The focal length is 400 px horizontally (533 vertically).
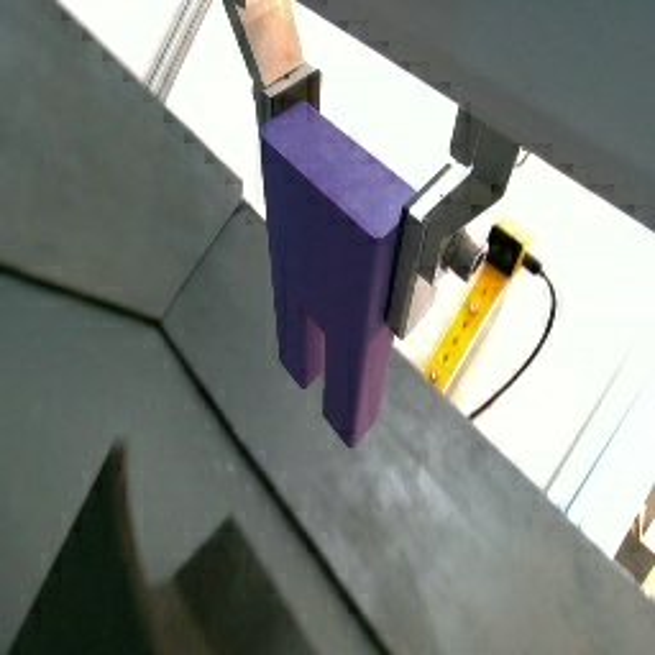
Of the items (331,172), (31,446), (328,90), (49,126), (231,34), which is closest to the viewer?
(331,172)

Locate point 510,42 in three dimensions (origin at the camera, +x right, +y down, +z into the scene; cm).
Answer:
(2.9, -3.3, 6.1)

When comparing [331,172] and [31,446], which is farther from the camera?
[31,446]

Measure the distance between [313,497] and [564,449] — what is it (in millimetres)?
316

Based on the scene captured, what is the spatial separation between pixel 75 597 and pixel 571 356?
20.65 inches

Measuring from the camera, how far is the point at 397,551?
1.125 ft

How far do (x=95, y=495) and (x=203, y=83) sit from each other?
0.83 metres

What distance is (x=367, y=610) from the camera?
0.32 metres

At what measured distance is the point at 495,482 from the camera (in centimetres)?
39.1

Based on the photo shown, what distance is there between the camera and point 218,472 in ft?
1.11

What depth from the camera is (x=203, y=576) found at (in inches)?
8.52

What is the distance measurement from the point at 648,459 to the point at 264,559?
0.42 meters

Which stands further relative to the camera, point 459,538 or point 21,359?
point 459,538

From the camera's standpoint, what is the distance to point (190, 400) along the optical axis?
0.40m

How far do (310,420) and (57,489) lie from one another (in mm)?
233

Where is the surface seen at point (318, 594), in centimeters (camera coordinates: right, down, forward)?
(-0.1, 15.4, 31.0)

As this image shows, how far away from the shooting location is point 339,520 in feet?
1.16

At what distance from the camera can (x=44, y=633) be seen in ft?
0.47

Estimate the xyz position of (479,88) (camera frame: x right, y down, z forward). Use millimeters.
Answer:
(27, -31, 67)

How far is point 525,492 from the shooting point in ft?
1.28

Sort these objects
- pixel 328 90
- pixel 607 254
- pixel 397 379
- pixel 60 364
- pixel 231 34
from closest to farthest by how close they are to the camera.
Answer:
pixel 60 364 < pixel 397 379 < pixel 607 254 < pixel 328 90 < pixel 231 34

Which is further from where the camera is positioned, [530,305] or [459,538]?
[530,305]

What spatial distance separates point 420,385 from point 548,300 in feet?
0.68
